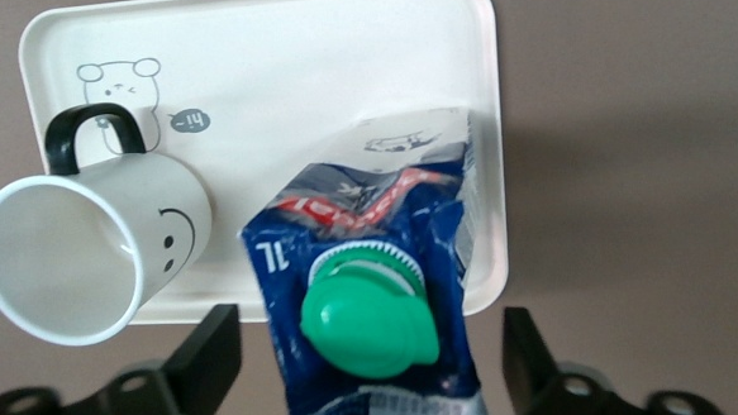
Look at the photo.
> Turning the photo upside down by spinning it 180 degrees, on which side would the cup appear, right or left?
right
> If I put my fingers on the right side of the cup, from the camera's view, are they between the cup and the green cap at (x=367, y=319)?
yes
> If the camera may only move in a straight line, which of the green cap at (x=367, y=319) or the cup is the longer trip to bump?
the cup
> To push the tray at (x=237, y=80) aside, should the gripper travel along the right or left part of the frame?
left
